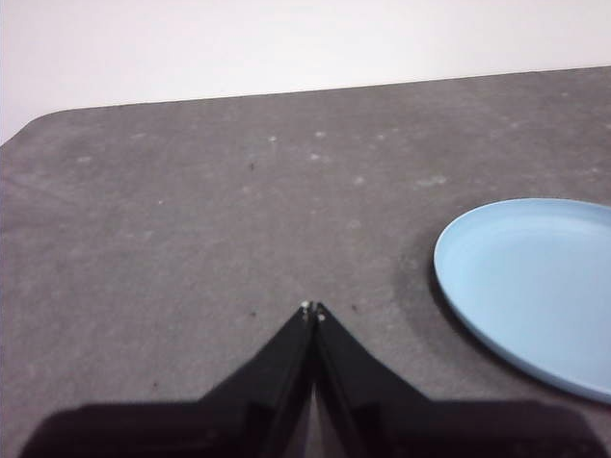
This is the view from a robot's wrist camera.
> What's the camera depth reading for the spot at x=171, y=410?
Roughly 6 cm.
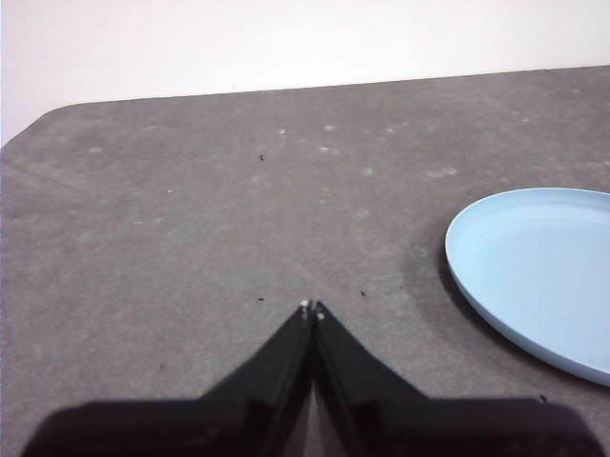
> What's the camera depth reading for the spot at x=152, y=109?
Roughly 69 cm.
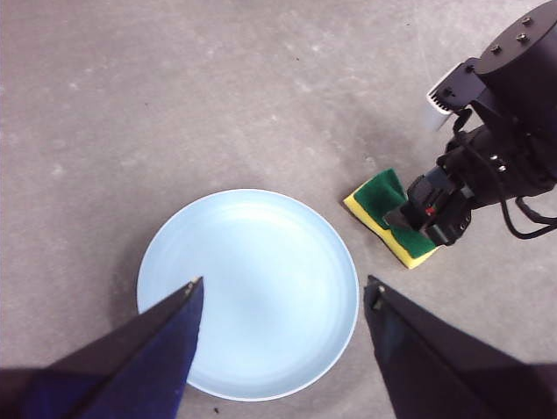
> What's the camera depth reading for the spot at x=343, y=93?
Roughly 57 cm.
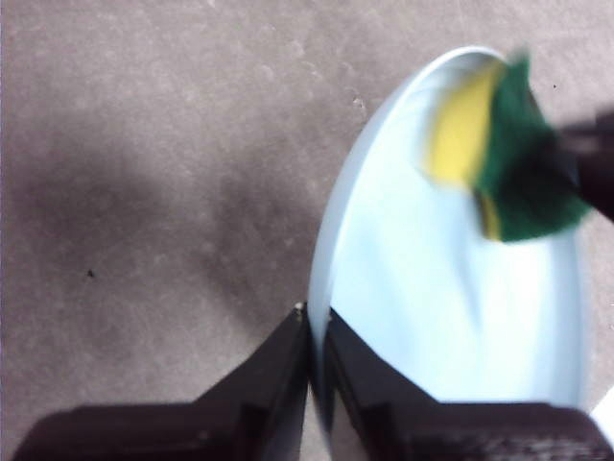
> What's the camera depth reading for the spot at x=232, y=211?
Roughly 29 cm.
